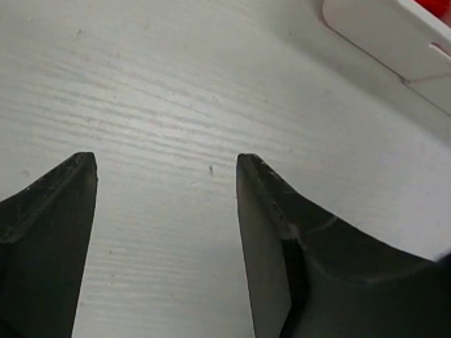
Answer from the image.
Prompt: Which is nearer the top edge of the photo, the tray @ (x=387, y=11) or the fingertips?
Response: the tray @ (x=387, y=11)

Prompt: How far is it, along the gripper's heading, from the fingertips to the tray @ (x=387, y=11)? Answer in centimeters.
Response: 11.8

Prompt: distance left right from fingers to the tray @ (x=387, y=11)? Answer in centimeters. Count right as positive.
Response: 10.4

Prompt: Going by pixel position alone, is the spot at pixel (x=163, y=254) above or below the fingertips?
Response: below

